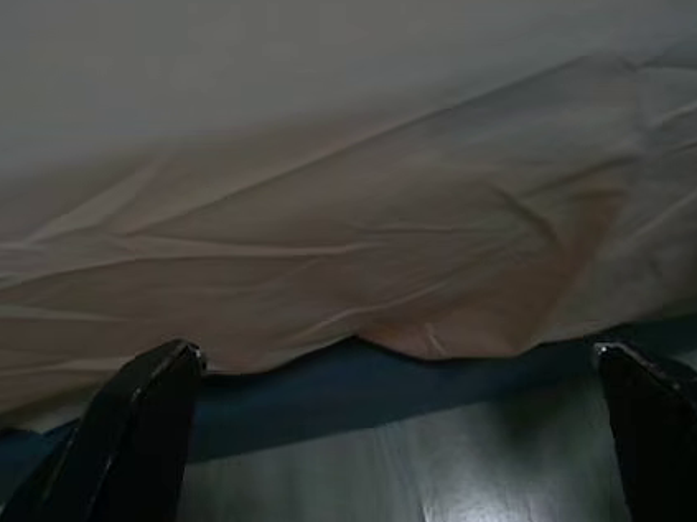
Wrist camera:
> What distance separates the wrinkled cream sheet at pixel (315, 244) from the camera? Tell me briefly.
24.3 cm or so.
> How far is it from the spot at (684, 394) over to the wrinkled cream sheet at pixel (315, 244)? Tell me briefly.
Somewhere around 16.8 cm.
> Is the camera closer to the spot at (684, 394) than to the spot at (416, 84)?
Yes
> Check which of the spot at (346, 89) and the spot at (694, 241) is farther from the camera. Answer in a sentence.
The spot at (694, 241) lies farther out.
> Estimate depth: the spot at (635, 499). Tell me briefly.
9.5 cm from the camera.
